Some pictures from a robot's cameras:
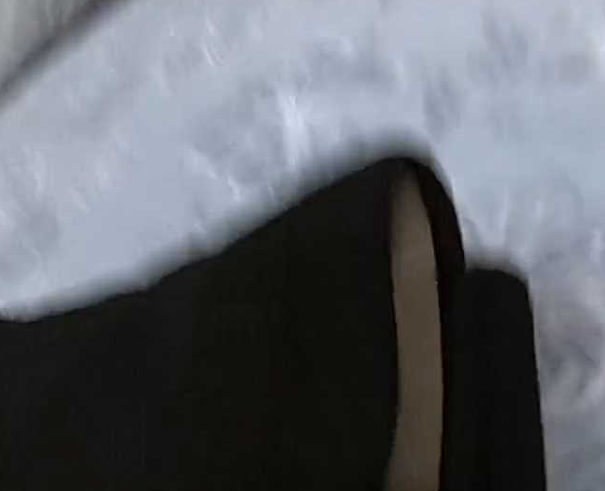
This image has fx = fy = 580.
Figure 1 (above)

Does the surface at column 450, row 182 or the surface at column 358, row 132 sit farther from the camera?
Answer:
The surface at column 358, row 132.
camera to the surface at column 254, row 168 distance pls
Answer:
About 31.7 centimetres.
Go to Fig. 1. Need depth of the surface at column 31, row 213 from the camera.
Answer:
About 50.2 centimetres.
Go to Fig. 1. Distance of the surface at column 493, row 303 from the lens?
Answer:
About 17.4 centimetres.
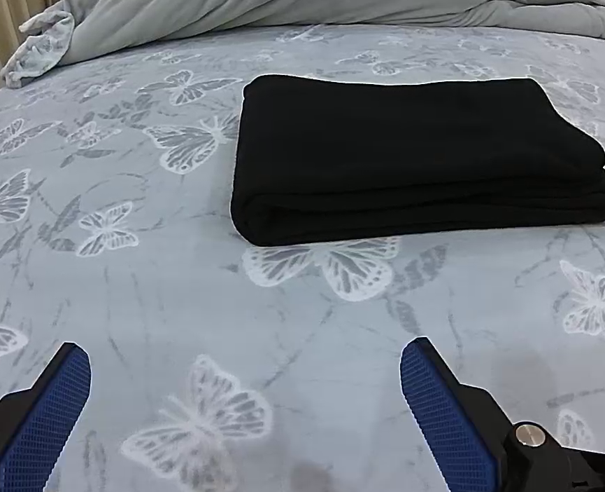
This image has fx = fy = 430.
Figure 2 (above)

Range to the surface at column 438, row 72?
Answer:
About 59.2 centimetres.
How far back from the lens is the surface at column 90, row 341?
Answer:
About 24.3 centimetres.
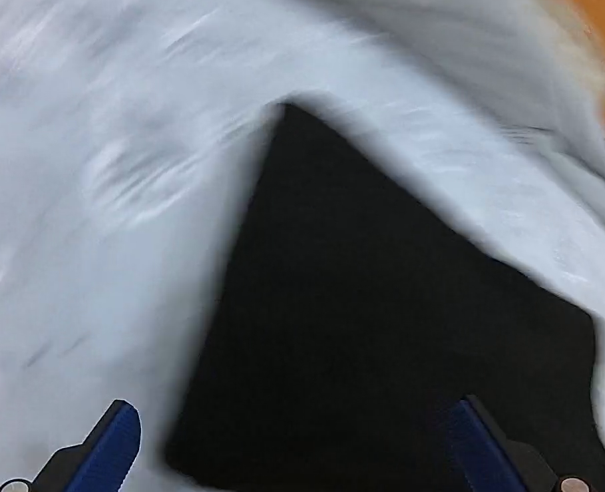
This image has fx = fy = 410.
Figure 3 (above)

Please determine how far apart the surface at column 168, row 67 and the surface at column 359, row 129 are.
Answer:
About 18.0 centimetres.
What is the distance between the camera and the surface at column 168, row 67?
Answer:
About 28.7 centimetres.
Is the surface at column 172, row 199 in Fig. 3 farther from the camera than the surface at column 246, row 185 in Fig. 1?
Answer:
No.
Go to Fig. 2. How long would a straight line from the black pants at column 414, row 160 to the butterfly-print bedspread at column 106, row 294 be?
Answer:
About 23.4 centimetres.
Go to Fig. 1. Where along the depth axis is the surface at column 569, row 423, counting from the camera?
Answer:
About 15.0 centimetres.
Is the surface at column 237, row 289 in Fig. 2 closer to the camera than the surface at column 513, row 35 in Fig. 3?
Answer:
Yes.
